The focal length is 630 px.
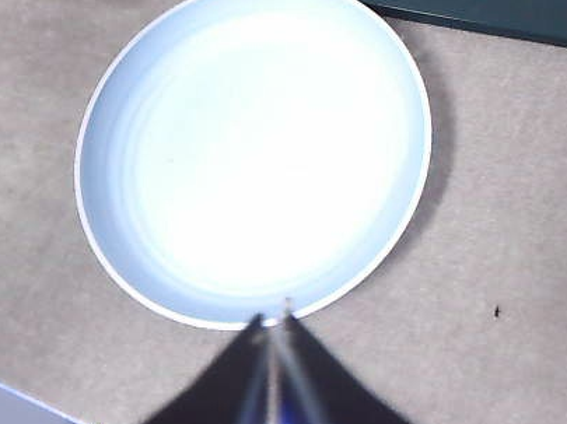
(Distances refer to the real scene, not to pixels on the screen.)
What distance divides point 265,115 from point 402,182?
9.1cm

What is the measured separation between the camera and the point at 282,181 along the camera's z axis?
1.158 feet

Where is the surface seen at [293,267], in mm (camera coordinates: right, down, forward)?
(5, 30, 339)

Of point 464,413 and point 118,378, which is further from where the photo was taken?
point 118,378

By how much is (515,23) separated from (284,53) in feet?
0.42

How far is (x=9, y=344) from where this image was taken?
1.208ft

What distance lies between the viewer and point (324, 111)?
358mm

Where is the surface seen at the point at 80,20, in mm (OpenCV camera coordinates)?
(-135, -128, 419)

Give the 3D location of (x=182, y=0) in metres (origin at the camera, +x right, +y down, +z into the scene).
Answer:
(-0.064, -0.135, 0.402)

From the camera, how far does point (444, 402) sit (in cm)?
30.4

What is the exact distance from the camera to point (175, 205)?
0.36 metres

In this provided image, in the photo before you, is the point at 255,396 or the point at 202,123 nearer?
the point at 255,396

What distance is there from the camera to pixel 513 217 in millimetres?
319

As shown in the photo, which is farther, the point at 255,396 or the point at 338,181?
the point at 338,181

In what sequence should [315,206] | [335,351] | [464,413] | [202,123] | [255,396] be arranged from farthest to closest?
1. [202,123]
2. [315,206]
3. [335,351]
4. [464,413]
5. [255,396]

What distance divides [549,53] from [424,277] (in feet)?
0.45

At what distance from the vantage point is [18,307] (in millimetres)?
373

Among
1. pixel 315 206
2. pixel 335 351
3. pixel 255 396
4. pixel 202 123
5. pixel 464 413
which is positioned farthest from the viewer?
pixel 202 123

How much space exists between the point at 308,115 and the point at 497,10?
0.381 feet

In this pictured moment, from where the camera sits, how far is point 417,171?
1.050ft

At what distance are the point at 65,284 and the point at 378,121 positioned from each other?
0.20m

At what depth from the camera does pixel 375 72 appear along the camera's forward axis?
35.5cm

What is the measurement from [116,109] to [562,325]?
0.27 m
